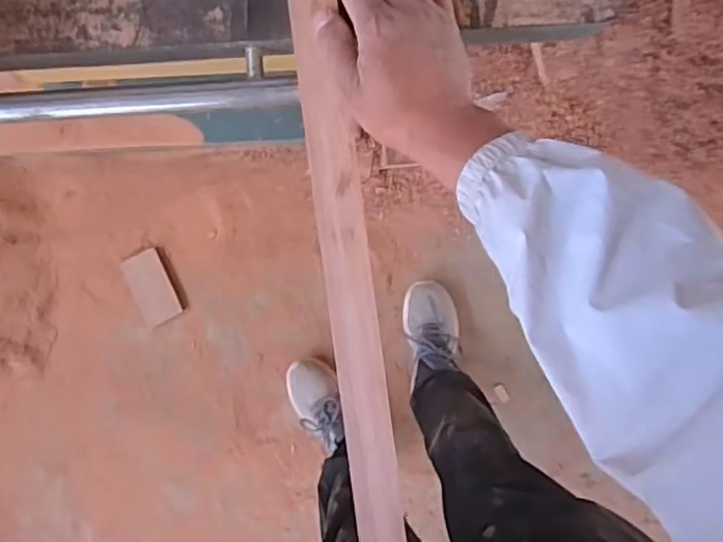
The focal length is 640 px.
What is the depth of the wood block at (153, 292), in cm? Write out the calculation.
Edge pixels: (138, 251), (171, 322)
Real size ≈ 16.3 cm
Size in the image = √((171 - 138)² + (322 - 251)²) = 78 px
Depth = focal length × real size / size in the image = 640 × 16.3 / 78 = 133.7 cm
